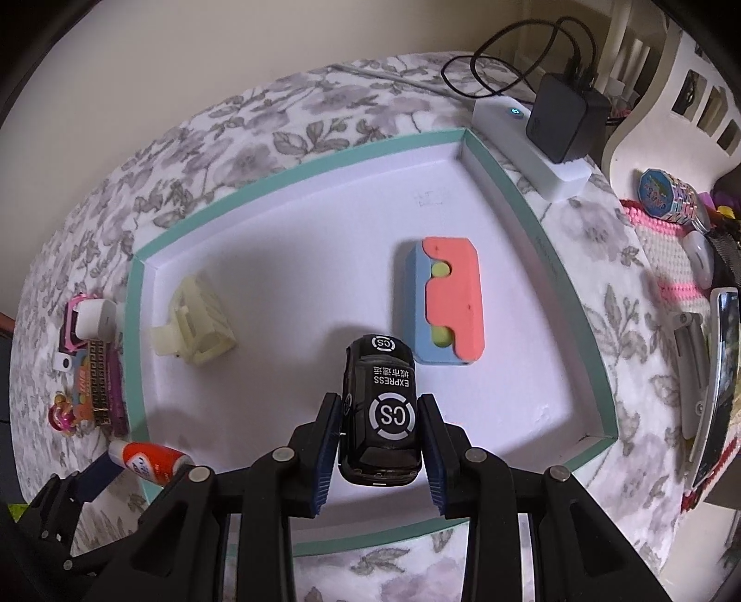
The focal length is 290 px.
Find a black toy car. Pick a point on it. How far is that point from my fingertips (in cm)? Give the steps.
Where the fingertips would meet: pixel (378, 405), depth ≈ 12.9 cm
Black toy car: pixel (379, 442), depth ≈ 9.3 cm
Ahead = object depth - fingertip depth = 9.3 - 12.9 = -3.6 cm
Right of the fingertips ≈ 0.0 cm
Down from the fingertips ≈ 0.3 cm
Total distance = sqrt(ahead^2 + right^2 + down^2) = sqrt((-3.6)^2 + 0.0^2 + 0.3^2) = 3.6 cm
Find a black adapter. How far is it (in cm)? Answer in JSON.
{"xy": [567, 120], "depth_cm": 11.6}
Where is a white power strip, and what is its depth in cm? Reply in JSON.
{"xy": [500, 118], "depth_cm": 17.3}
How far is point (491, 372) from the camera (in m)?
0.149
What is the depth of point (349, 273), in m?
0.172
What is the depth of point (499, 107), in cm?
17.5
